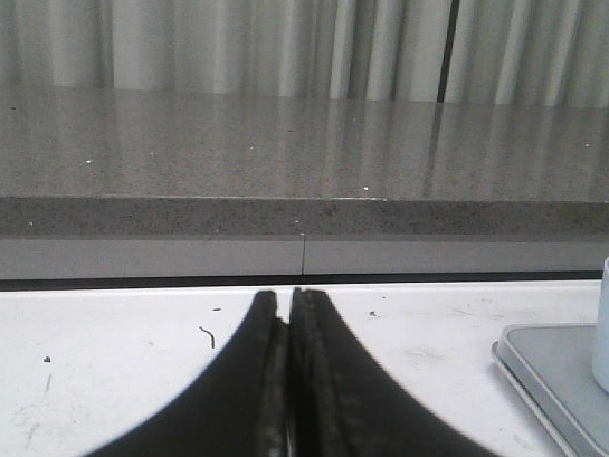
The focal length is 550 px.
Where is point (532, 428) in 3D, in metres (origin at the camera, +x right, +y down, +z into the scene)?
(0.158, 0.138, 0.393)

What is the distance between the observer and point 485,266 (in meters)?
0.602

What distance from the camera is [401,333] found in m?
0.496

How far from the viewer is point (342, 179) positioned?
0.596 m

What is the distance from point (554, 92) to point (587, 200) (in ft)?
2.611

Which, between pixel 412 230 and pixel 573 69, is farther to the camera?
pixel 573 69

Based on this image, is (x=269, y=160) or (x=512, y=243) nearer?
(x=512, y=243)

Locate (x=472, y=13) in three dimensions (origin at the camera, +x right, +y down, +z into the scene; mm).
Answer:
(357, -457, 1164)

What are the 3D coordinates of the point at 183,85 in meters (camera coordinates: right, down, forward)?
(-0.256, -0.303, 1.147)

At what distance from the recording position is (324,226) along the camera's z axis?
0.545 metres

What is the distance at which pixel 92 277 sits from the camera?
0.538 meters

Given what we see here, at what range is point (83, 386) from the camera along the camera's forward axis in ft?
1.321

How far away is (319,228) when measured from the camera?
546mm

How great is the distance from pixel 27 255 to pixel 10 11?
2.393 ft

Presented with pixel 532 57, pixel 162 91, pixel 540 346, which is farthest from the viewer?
pixel 532 57

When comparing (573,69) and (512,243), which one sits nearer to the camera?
(512,243)

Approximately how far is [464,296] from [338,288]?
12.9 cm

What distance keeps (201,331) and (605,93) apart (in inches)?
47.72

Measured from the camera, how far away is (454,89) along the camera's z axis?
122.9cm

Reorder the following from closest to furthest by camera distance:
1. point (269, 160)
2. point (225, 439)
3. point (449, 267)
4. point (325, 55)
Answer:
point (225, 439) < point (449, 267) < point (269, 160) < point (325, 55)

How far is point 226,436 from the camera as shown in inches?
2.49

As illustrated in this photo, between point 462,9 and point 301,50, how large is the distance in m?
0.356

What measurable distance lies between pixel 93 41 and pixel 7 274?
0.696 metres
